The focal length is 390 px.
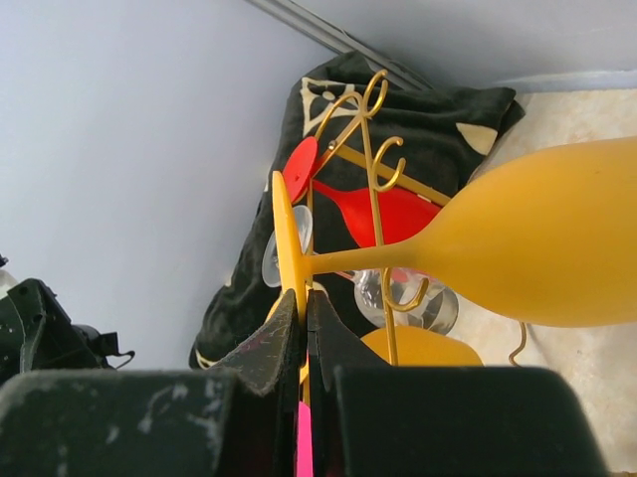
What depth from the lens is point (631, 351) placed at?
14.89 inches

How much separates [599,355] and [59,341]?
516 mm

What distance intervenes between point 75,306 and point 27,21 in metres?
0.48

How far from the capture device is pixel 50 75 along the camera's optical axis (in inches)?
24.07

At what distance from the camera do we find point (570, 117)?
0.52 m

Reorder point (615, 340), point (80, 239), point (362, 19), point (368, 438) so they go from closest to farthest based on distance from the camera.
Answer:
1. point (368, 438)
2. point (615, 340)
3. point (362, 19)
4. point (80, 239)

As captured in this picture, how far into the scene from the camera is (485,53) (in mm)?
577

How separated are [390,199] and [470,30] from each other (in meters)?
0.32

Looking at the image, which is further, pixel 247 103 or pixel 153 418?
pixel 247 103

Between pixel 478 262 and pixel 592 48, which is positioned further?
pixel 592 48

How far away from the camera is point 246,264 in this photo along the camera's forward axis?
0.71m

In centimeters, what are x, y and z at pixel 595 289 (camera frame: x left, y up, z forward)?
(-9.4, -1.6, 13.1)

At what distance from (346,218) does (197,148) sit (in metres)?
0.44

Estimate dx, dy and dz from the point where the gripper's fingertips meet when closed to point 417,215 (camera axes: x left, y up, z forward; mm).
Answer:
(-100, 46, 232)

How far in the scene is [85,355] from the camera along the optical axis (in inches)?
12.95

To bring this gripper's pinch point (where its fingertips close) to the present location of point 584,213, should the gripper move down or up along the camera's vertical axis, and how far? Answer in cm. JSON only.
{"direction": "up", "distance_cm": 3.0}

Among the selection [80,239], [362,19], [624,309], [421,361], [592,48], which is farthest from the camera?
[80,239]

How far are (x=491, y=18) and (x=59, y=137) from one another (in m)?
0.68

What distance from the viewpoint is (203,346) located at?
29.50 inches

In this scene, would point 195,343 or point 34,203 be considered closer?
point 34,203

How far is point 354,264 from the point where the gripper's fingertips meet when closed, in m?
0.02

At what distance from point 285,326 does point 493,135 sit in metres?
0.59

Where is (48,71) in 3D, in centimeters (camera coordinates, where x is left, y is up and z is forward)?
(42.7, 27.0, 60.9)

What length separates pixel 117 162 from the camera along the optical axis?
68.1 cm

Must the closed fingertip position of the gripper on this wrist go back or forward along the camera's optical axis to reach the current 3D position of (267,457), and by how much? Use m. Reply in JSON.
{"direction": "back", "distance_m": 0.100}

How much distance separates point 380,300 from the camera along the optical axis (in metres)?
0.35

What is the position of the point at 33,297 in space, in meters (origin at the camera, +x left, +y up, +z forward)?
(0.238, -0.047, 0.322)
